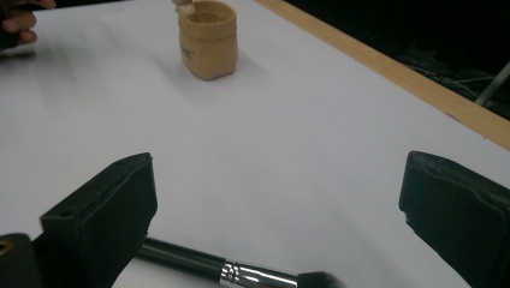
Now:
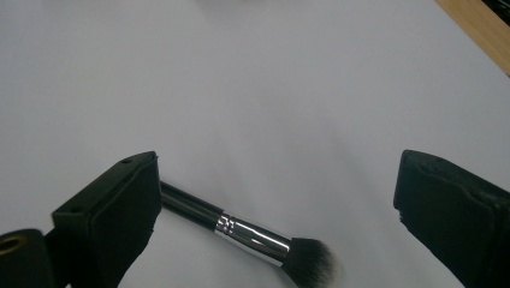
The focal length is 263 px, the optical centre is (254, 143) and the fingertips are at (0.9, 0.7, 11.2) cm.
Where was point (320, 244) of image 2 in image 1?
[326, 274]
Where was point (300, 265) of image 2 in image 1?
out of view
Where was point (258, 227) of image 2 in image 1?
[262, 269]
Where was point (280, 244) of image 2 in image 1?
[288, 281]
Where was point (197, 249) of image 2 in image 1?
out of view
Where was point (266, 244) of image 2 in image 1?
[273, 284]
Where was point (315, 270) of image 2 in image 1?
out of view
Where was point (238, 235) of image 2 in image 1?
[244, 280]
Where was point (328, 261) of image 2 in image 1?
[337, 286]
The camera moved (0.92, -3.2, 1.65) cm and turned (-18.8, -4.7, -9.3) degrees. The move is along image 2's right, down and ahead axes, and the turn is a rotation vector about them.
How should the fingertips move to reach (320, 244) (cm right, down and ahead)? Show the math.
Same point in image 1: (326, 274)
Lens distortion: small
Without the rotation = (326, 274) rotated by (18.8, 4.7, 9.3) degrees = (327, 191)
Disparity in y = 191 - 244 = -53 px
Pixels from centre = 191 - 143 = 48 px
Depth = (focal length × move down - pixels from centre × move ahead) / disparity = (263 × (-3.2) - 48 × 1.65) / (-53) = (-841.6 - 79.2) / (-53) = -920.8 / (-53) = 17.4 cm
Right of the camera = (x - centre x) × depth / focal length = (320 - 254) × 17.4 / 263 = 4.4 cm
Down from the camera = (y - centre y) × depth / focal length = (244 - 143) × 17.4 / 263 = 6.7 cm
From the fingertips = (right, down, depth) - fingertips = (4.4, 6.7, 17.4) - (0.9, 0.7, 11.2) = (3.5, 6.0, 6.2) cm
Between the fingers? no
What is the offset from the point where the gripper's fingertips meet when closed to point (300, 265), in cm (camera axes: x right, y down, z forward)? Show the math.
Same point in image 1: out of view, so can't triangulate
Estimated depth ≈ 16.5 cm
Right of the camera = (x - centre x) × depth / focal length = (300 - 254) × 16.5 / 263 = 2.9 cm
Down from the camera = (y - centre y) × depth / focal length = (265 - 143) × 16.5 / 263 = 7.7 cm
From the fingertips = (right, down, depth) - fingertips = (2.9, 7.7, 16.5) - (0.9, 0.7, 11.2) = (2.0, 7.0, 5.3) cm
Between the fingers? no
